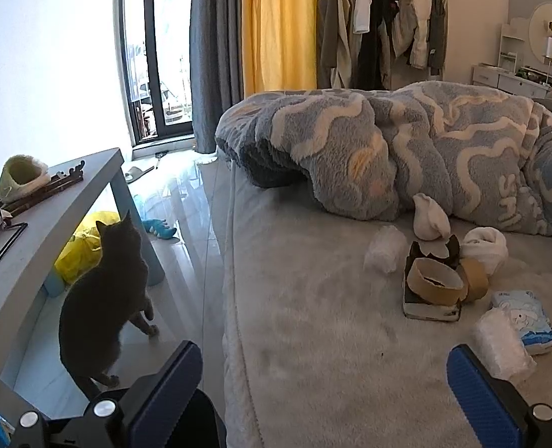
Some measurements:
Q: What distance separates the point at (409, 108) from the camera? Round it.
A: About 38 centimeters
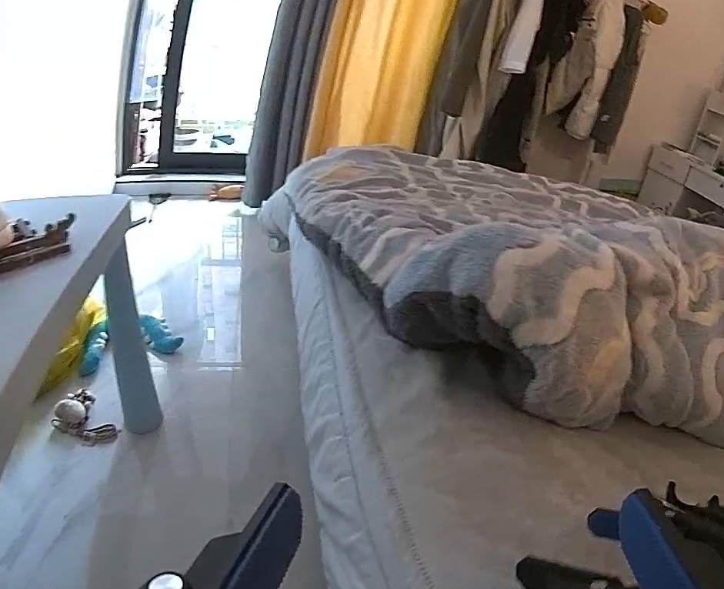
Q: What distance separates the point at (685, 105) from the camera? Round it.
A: About 201 centimeters
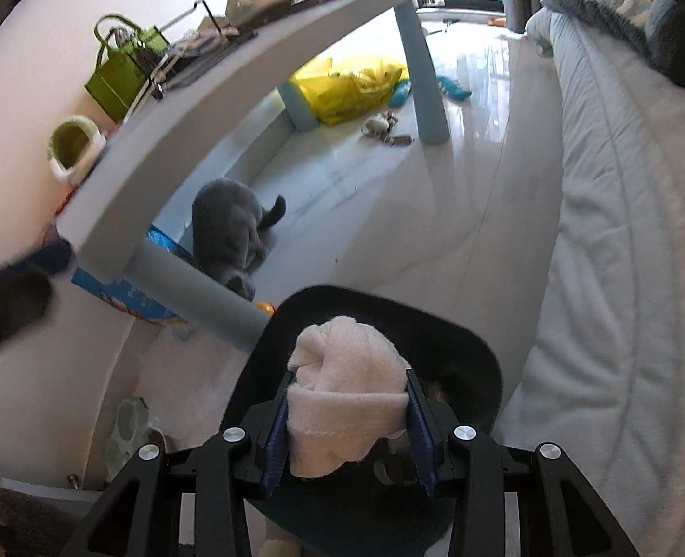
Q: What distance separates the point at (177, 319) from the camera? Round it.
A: About 62 centimeters
